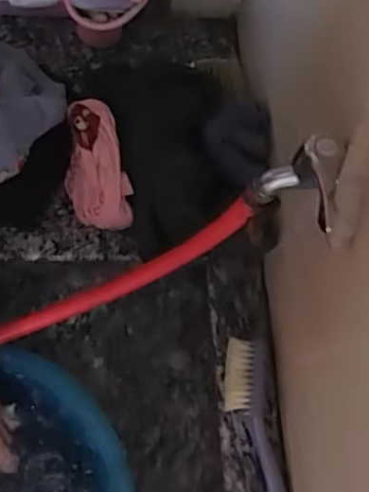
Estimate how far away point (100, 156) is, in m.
0.630
